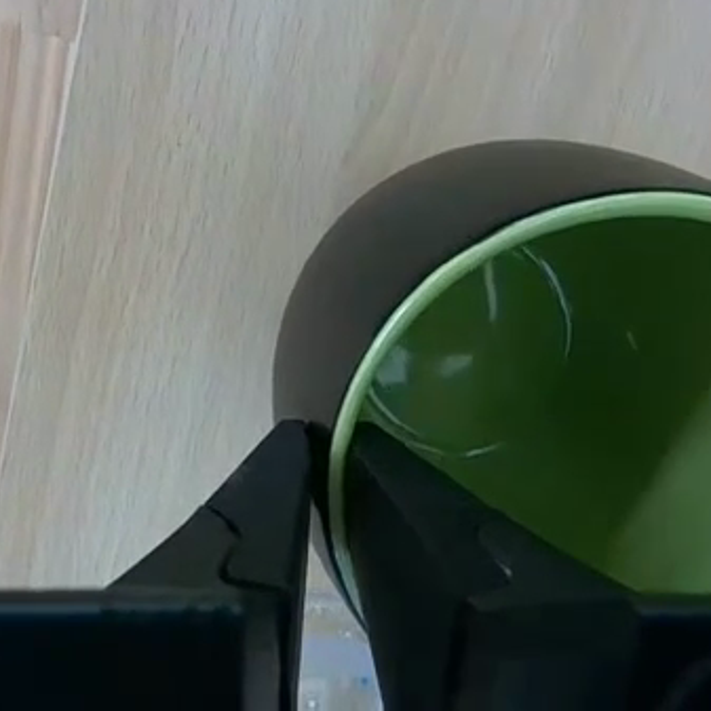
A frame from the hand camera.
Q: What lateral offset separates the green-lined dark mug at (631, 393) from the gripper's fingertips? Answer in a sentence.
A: The lateral offset of the green-lined dark mug at (631, 393) from the gripper fingertips is 6.9 cm right.
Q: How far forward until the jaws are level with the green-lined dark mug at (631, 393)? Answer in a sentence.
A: Depth-wise, along the approach, the green-lined dark mug at (631, 393) lies in front of the fingers by 4.1 cm.
